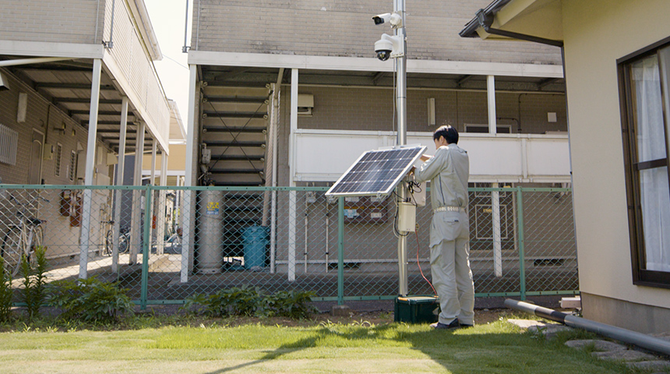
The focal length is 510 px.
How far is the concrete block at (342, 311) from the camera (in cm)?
568.4
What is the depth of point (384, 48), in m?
5.391
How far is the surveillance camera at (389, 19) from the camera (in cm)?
553.9
